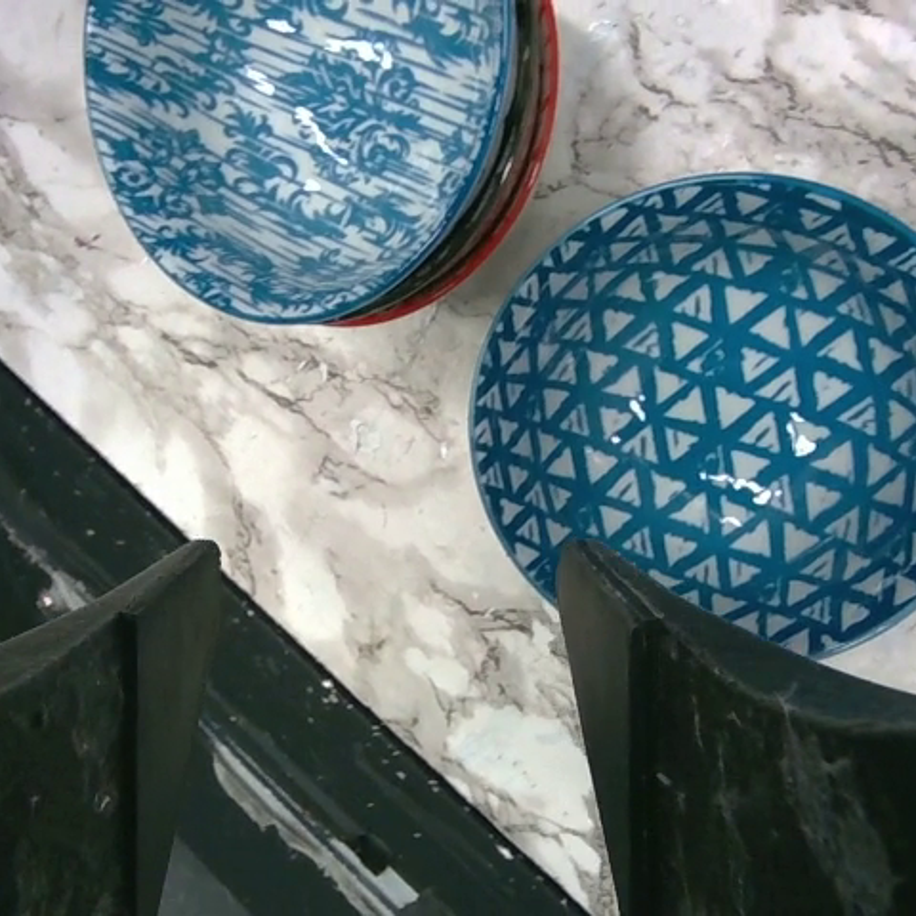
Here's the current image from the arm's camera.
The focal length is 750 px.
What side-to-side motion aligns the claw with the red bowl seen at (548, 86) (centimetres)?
It comes to 3.7 centimetres right.
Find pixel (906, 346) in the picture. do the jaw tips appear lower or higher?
The jaw tips are lower in the picture.
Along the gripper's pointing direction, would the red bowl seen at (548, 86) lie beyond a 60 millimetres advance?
Yes
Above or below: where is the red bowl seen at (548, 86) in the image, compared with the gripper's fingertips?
In the image, the red bowl seen at (548, 86) is above the gripper's fingertips.
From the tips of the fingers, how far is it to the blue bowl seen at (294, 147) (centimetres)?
Looks like 13.5 centimetres.
